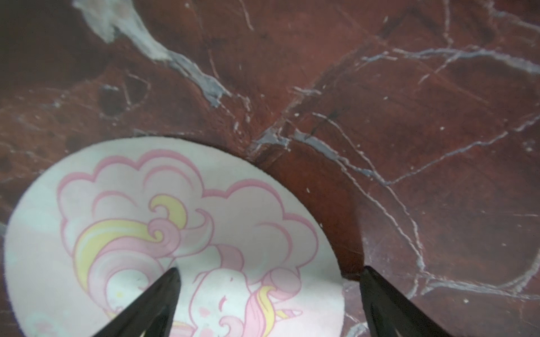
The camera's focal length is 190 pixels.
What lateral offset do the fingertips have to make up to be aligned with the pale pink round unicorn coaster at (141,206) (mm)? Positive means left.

+60

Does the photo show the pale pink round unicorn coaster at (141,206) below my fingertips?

no

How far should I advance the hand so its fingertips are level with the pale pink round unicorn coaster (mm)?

9

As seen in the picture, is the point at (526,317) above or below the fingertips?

below

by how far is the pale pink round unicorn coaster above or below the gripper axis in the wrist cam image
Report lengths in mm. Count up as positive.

+33

